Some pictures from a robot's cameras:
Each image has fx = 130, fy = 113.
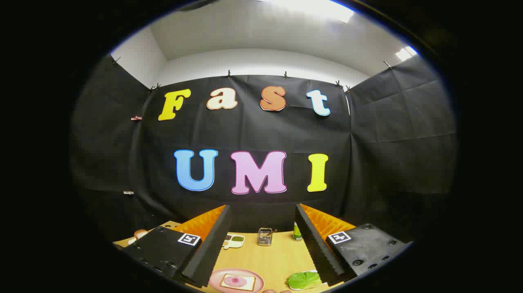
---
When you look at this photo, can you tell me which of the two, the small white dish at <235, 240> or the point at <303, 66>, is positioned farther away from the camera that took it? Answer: The point at <303, 66>.
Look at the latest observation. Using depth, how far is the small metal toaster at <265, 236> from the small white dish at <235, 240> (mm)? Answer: About 187 millimetres.
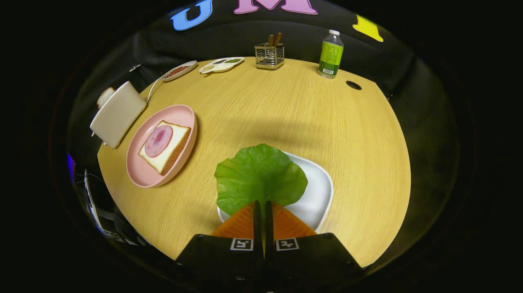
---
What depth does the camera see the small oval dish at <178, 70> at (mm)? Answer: About 445 millimetres.
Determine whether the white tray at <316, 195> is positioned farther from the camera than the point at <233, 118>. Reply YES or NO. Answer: NO.
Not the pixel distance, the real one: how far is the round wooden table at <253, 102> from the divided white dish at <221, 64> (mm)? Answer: About 305 millimetres.
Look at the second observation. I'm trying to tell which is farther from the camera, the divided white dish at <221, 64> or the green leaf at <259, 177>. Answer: The divided white dish.
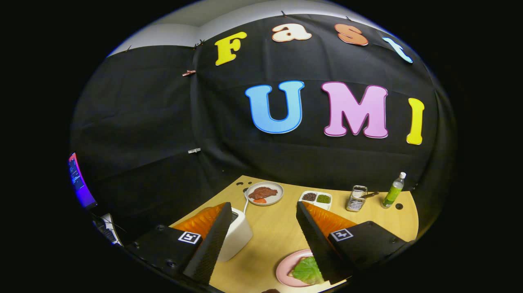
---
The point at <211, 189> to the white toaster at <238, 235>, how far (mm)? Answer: About 888 millimetres.
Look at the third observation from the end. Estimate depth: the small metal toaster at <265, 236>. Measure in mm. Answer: About 549 millimetres.
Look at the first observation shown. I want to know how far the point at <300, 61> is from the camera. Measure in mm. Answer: About 1163 millimetres.
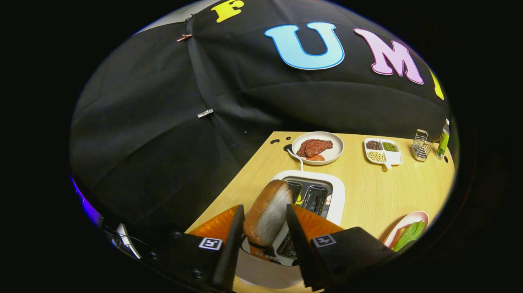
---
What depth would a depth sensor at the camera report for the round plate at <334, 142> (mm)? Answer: About 503 millimetres.
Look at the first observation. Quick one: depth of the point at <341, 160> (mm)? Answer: About 904 millimetres.
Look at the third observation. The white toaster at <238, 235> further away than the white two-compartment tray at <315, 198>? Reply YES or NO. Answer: NO.
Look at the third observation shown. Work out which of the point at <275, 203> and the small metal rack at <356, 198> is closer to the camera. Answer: The small metal rack at <356, 198>.
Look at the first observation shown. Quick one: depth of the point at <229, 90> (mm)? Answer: About 942 millimetres.
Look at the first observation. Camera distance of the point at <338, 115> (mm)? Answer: About 970 millimetres.
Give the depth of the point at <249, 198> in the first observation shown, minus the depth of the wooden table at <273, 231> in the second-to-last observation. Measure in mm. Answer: 355 millimetres.
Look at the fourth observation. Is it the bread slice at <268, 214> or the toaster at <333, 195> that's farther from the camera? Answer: The toaster.
